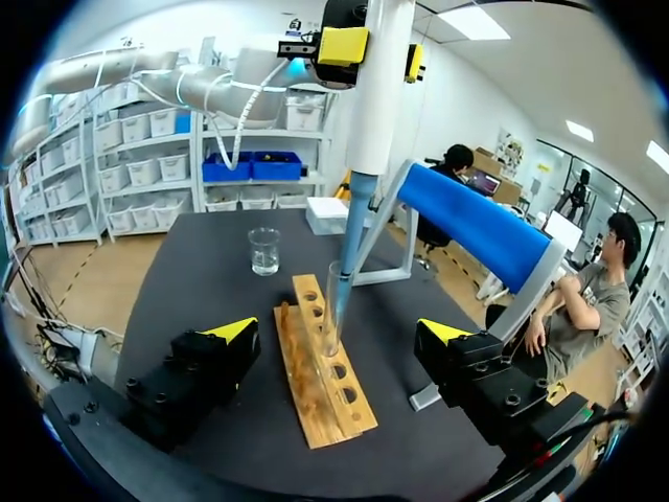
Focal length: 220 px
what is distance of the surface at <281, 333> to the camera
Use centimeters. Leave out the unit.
32.1
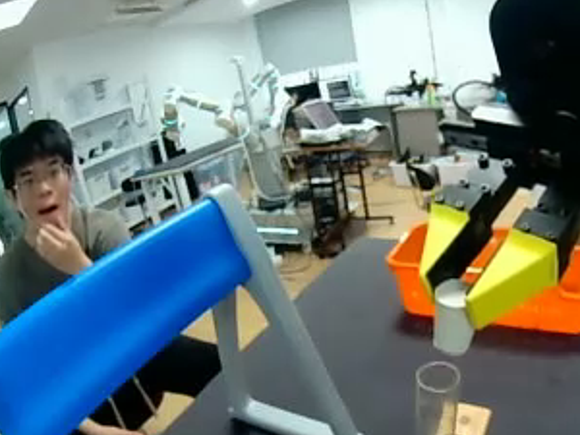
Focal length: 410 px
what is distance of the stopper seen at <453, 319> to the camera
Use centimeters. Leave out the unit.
15.9
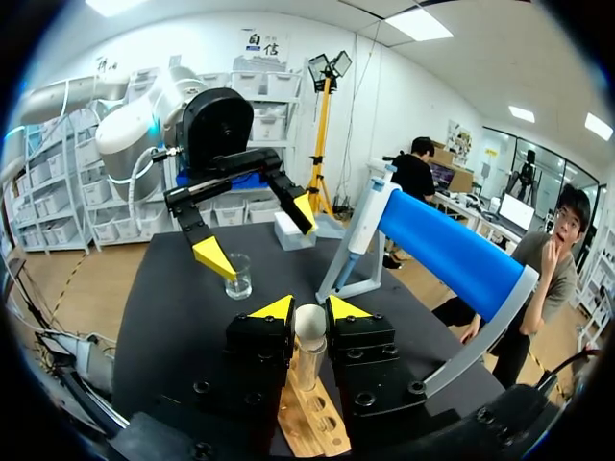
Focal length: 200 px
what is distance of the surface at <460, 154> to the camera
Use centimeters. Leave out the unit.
346.4
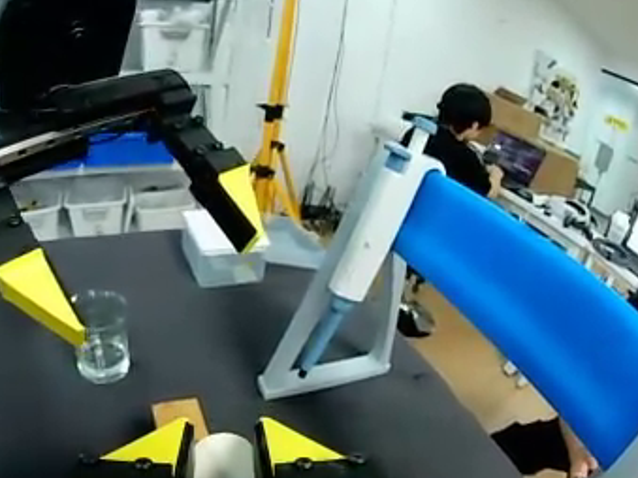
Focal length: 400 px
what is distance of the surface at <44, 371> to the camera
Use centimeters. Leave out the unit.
33.7
